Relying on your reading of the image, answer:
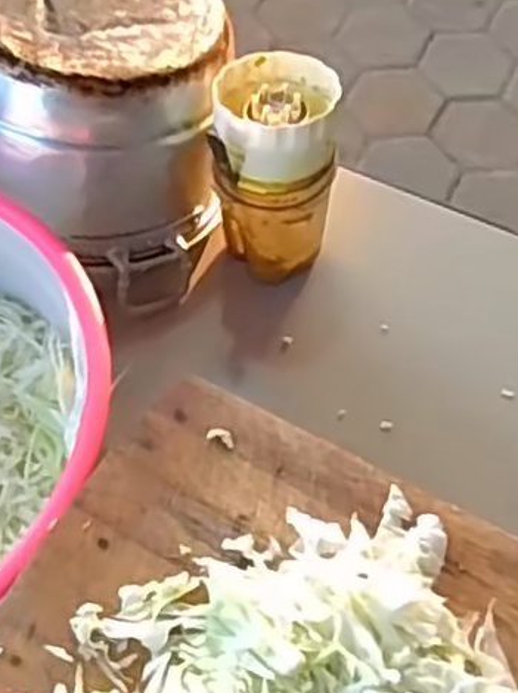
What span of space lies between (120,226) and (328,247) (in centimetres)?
17.7

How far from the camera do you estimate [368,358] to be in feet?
2.361

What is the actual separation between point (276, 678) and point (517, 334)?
0.381 meters

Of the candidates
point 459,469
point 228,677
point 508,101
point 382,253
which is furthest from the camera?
point 508,101

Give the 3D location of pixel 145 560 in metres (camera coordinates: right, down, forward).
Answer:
(-0.060, 0.113, 0.487)

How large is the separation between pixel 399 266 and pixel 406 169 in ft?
4.289

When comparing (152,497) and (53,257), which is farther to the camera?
(53,257)

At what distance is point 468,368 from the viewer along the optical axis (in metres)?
0.714

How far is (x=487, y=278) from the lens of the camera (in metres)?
0.747

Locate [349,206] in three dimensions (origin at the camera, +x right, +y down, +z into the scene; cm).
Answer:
(7.4, -11.6, 77.6)

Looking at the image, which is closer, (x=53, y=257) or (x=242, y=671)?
(x=242, y=671)

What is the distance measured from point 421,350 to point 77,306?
0.277m

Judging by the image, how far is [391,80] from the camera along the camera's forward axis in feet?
7.079

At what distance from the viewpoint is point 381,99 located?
211.6cm

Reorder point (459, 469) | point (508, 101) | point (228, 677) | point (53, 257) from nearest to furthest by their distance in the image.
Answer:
point (228, 677)
point (53, 257)
point (459, 469)
point (508, 101)

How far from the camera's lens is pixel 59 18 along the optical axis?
634 mm

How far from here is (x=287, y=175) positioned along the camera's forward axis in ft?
2.049

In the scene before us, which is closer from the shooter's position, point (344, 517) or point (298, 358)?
point (344, 517)

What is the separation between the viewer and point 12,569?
19.37 inches

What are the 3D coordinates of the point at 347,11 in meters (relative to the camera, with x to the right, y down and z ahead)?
(0.212, -0.801, 2.265)

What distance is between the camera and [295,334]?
728 millimetres

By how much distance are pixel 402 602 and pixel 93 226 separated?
36.7 centimetres

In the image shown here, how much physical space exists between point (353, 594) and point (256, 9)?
2049 millimetres
